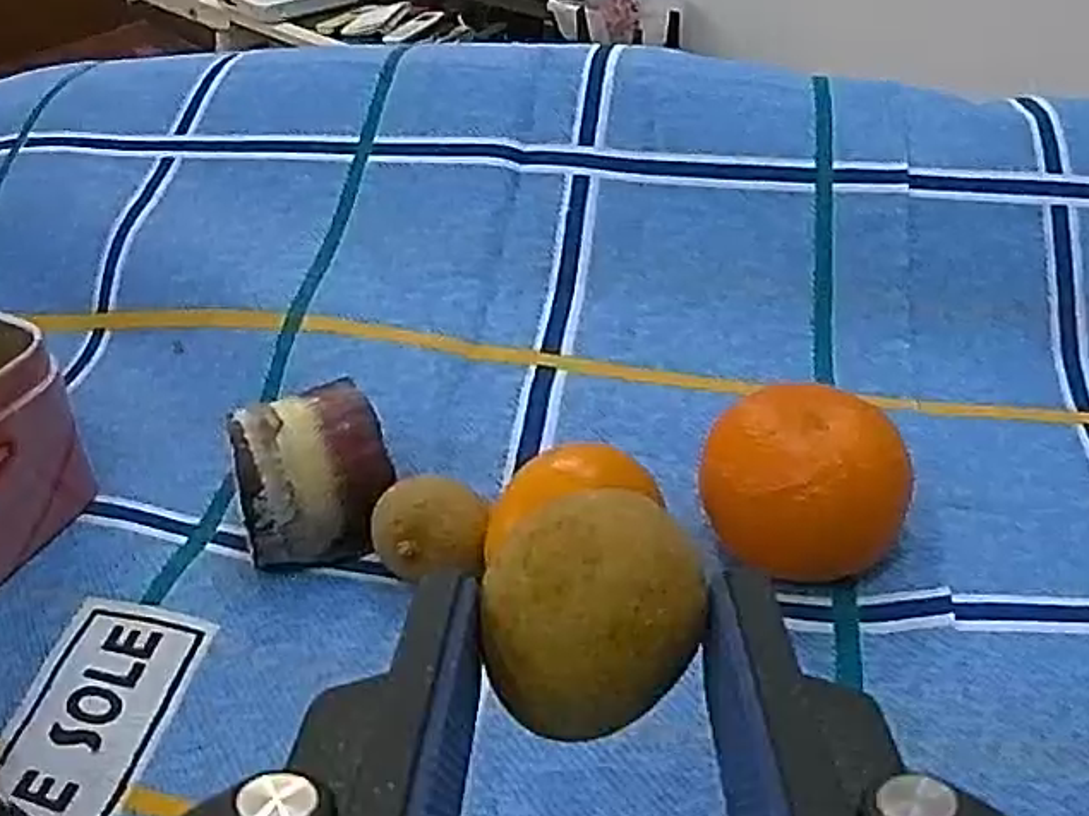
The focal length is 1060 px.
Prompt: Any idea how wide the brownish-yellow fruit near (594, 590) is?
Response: 2.4 cm

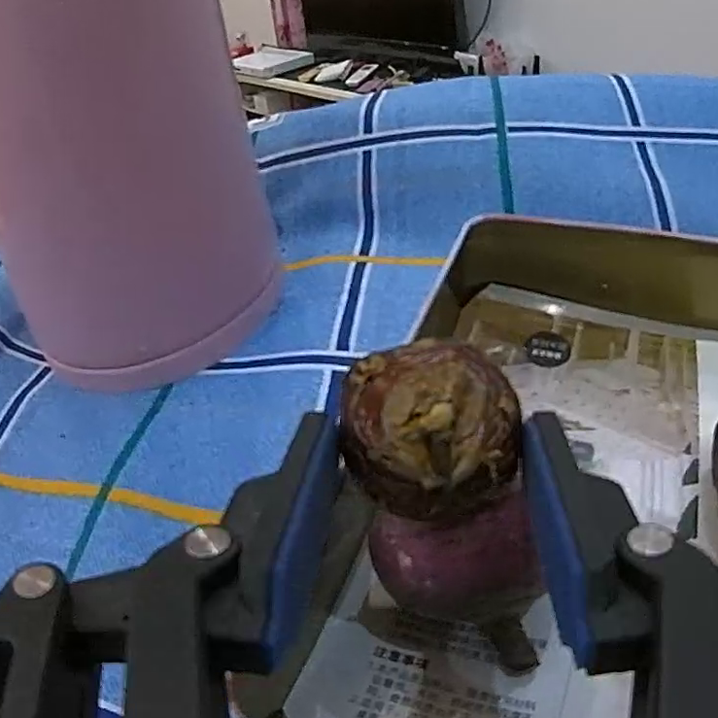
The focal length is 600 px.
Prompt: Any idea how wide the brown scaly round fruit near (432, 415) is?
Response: 3.6 cm

